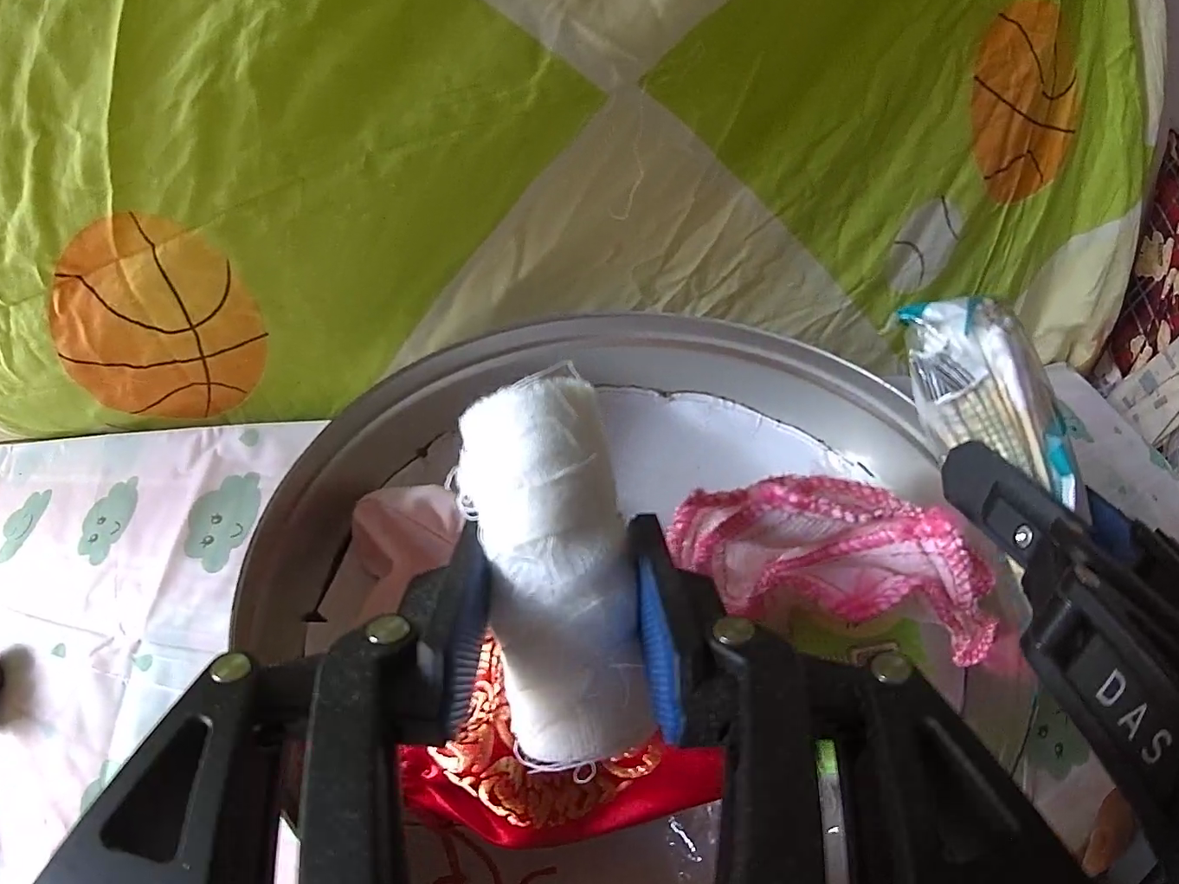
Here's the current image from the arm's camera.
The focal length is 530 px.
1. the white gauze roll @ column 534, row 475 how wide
2.7 centimetres
